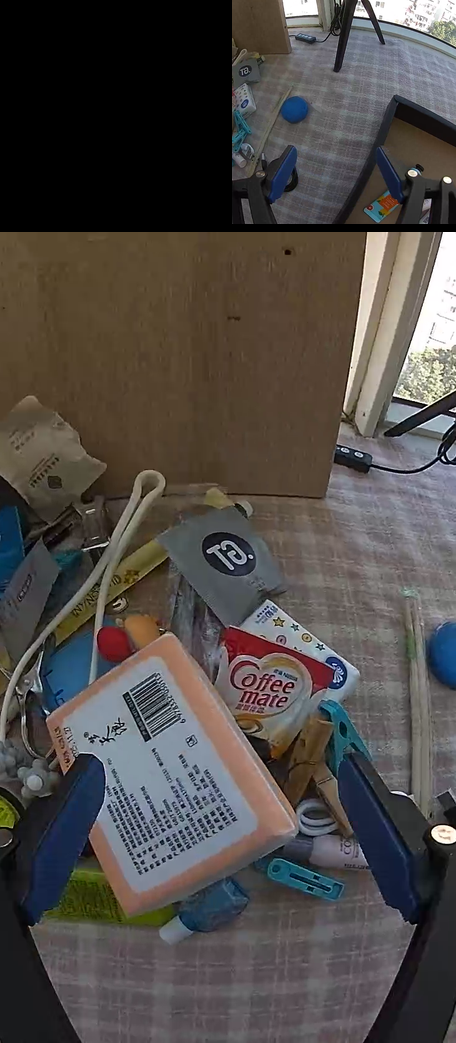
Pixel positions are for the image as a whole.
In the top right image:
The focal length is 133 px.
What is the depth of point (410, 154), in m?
0.194
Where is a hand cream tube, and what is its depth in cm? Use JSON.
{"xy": [381, 207], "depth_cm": 15.7}
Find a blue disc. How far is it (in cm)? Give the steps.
Pixel: (294, 109)
Opposite edges: (288, 122), (300, 97)
Span in the image = √((300 − 288)² + (122 − 97)²) = 28 px
True span ≈ 5.0 cm
Distance from the camera = focal length × true span / span in the image = 133 × 5.0 / 28 = 23.8 cm
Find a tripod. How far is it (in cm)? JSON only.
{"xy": [348, 21], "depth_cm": 20.2}
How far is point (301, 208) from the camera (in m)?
0.171
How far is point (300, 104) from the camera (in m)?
0.230
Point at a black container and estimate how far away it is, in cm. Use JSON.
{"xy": [444, 127], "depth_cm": 17.0}
